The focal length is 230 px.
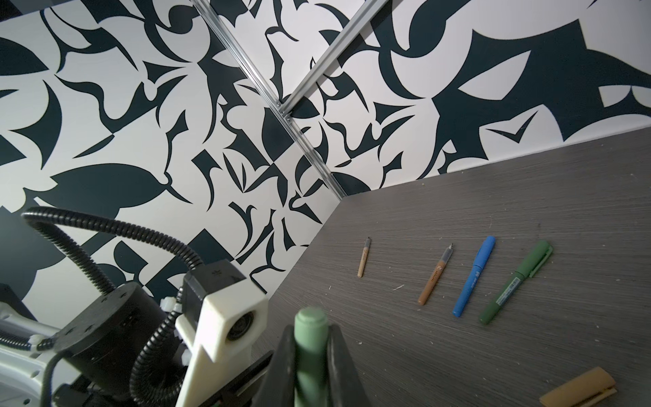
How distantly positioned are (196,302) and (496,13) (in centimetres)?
58.7

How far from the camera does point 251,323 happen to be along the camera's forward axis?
13.1cm

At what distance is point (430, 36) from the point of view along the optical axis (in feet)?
1.52

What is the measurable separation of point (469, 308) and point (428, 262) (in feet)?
0.35

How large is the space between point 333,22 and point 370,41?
0.10 meters

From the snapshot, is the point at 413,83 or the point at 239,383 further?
the point at 413,83

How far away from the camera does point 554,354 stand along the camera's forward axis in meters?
0.23

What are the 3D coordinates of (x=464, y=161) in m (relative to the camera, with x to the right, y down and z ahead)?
(0.391, -0.106, 0.579)

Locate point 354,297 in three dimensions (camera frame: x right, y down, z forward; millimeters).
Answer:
(93, 183, 482)

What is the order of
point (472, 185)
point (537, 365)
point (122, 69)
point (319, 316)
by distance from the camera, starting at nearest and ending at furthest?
point (319, 316) < point (537, 365) < point (472, 185) < point (122, 69)

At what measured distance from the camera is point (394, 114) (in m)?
0.62

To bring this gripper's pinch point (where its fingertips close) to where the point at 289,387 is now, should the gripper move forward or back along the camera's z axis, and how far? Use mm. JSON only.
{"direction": "back", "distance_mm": 29}

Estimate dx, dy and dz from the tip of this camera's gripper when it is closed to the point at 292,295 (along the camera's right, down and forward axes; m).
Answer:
(-0.053, 0.192, 0.565)

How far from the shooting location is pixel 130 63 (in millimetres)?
663

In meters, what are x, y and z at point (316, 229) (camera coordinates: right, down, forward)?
(0.024, 0.092, 0.934)

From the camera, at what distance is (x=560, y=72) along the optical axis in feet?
1.27

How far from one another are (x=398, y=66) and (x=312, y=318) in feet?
2.00

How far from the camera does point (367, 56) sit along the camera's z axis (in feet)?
1.86

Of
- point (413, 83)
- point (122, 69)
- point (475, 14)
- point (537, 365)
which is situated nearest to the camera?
point (537, 365)

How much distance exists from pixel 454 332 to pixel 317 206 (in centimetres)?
67.4

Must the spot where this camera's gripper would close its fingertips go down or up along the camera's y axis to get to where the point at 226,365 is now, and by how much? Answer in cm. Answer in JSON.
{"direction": "down", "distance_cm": 4.5}

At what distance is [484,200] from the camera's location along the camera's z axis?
441 mm

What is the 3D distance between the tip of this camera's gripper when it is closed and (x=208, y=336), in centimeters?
6.0

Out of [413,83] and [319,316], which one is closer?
[319,316]

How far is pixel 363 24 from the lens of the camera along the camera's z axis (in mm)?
494

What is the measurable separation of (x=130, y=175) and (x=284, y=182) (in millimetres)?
467

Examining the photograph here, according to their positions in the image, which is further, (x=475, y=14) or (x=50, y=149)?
(x=50, y=149)
